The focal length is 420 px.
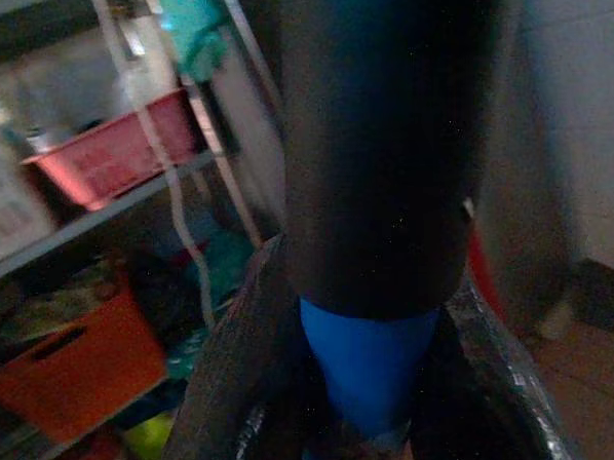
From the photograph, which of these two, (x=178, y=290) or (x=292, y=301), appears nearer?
(x=292, y=301)

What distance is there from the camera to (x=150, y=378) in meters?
0.866

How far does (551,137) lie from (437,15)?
43.36 inches

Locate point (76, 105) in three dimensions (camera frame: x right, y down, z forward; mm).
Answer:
(-517, -280, 925)

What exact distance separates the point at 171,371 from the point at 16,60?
73.9 cm

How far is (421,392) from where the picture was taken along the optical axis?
6.7 cm

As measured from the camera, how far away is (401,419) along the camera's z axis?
68 millimetres

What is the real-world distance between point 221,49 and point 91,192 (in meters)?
0.355

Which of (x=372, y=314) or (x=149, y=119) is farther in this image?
(x=149, y=119)

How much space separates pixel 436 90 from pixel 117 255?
1.001m

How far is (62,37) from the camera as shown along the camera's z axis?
89.6 centimetres

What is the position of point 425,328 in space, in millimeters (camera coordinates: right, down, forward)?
(17, 14, 60)

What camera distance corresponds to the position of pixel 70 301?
34.96 inches

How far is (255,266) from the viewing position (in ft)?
0.242

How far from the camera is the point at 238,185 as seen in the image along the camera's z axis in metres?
0.899

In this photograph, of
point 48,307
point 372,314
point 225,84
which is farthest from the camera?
point 48,307

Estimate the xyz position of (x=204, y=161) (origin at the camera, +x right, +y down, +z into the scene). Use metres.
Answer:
(-0.209, -0.140, 0.846)

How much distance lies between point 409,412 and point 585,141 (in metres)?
1.105

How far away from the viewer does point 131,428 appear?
90.4 cm

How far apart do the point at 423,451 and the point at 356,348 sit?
25mm

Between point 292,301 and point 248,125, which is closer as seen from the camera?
point 292,301

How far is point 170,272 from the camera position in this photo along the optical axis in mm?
919

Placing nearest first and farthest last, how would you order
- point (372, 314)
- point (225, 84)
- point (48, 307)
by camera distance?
point (372, 314)
point (225, 84)
point (48, 307)
